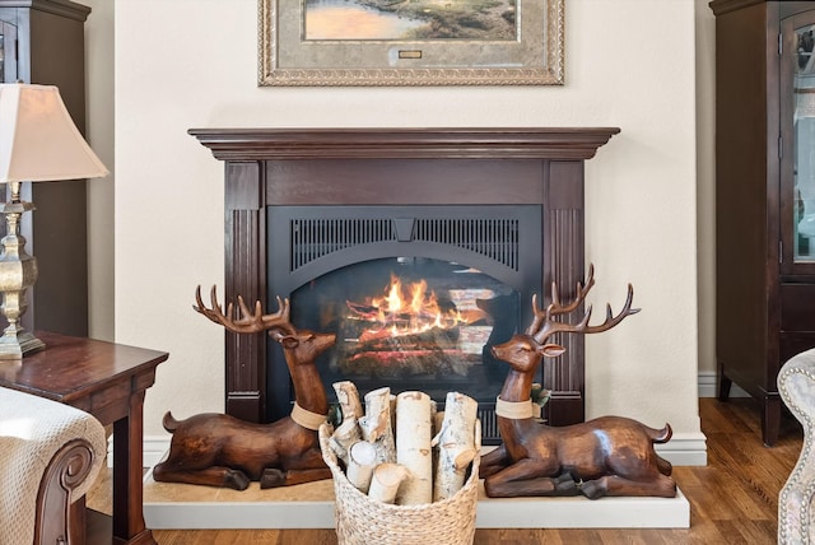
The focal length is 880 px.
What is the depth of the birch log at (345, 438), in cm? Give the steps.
Edge pixels: (357, 419), (336, 456)
Physical size ≈ 12.6 cm
Apparent size = √((357 - 336)² + (456 - 419)²) = 43 px
Depth = focal length · physical size / apparent size = 880 · 12.6 / 43 = 257.9 cm
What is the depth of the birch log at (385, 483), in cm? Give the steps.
Edge pixels: (395, 463), (376, 501)
Physical size ≈ 11.3 cm
Apparent size = √((395 - 376)² + (501 - 463)²) = 42 px
Depth = focal length · physical size / apparent size = 880 · 11.3 / 42 = 236.8 cm
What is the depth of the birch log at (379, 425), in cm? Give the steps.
Edge pixels: (380, 388), (379, 463)
Physical size ≈ 21.5 cm
Apparent size = √((380 - 379)² + (463 - 388)²) = 75 px
Depth = focal length · physical size / apparent size = 880 · 21.5 / 75 = 252.3 cm
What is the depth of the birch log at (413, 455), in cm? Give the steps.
Edge pixels: (413, 391), (413, 506)
Physical size ≈ 32.5 cm
Apparent size = 506 - 391 = 115 px
Depth = focal length · physical size / apparent size = 880 · 32.5 / 115 = 248.7 cm
